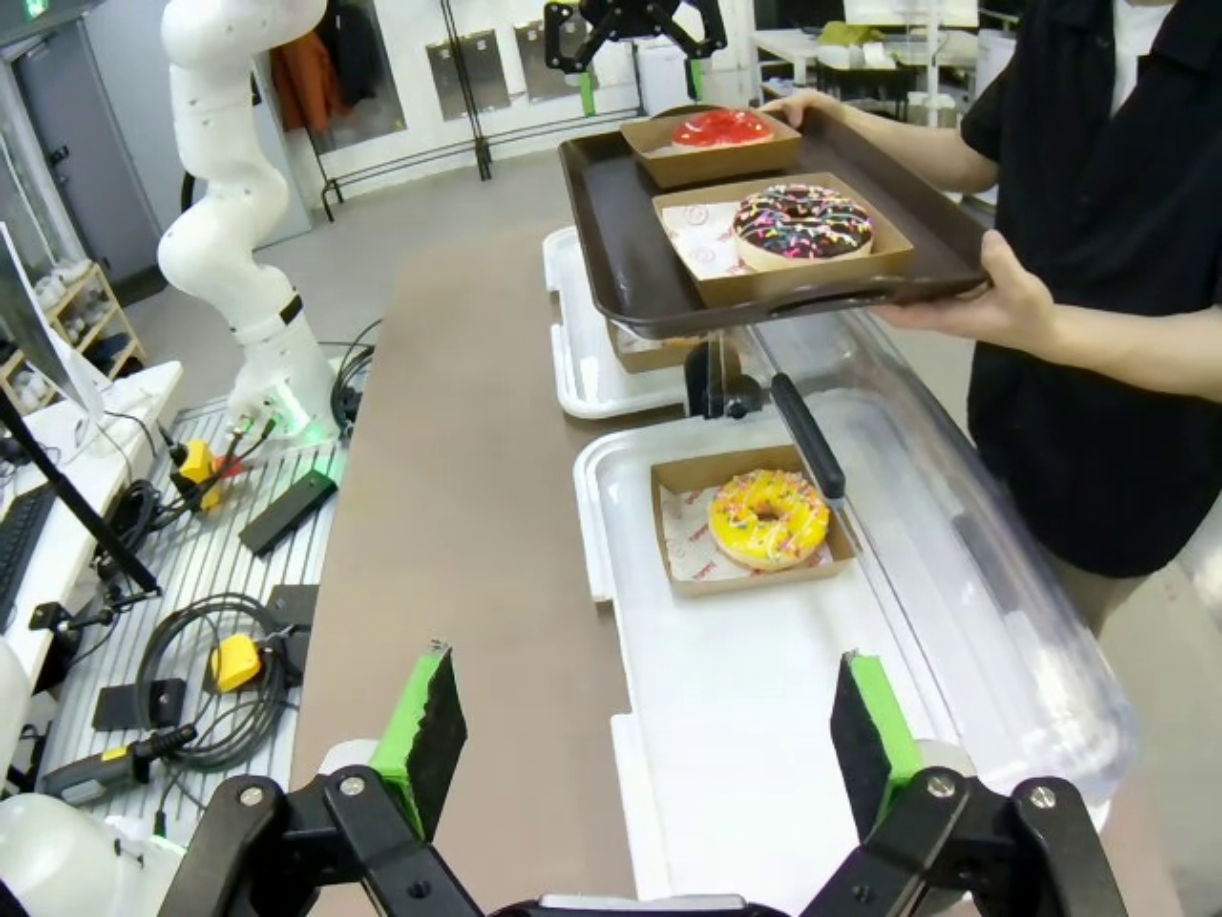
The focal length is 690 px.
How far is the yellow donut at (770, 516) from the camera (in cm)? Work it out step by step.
Real size ≈ 9.4 cm
Opposite edges: (709, 520), (829, 520)
Size in pixels = 829 − 709 = 120 px
Distance from the camera = focal length × real size / size in pixels = 690 × 9.4 / 120 = 54.0 cm
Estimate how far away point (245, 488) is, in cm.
94.8
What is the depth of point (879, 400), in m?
0.627
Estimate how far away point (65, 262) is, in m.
2.497
